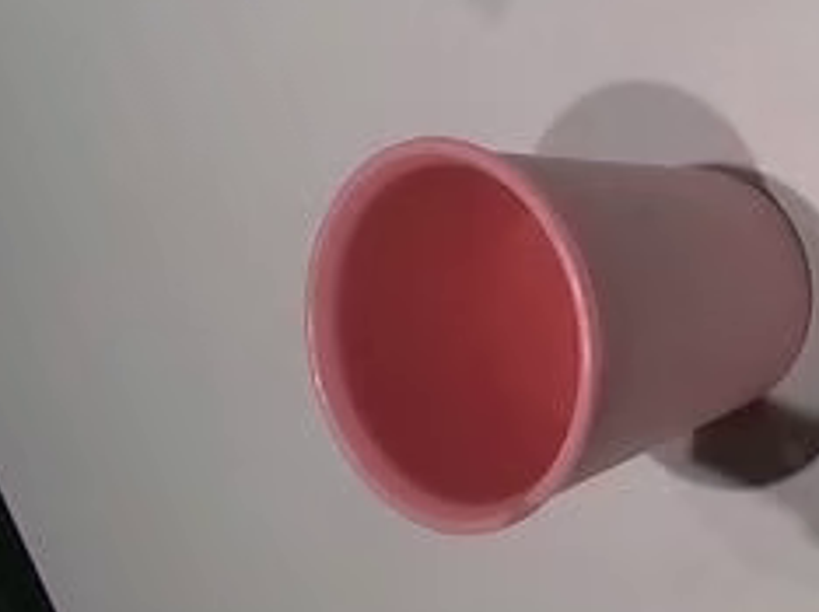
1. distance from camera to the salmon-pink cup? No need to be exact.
28 cm
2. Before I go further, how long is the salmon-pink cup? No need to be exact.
9 cm
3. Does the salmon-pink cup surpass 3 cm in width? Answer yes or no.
yes
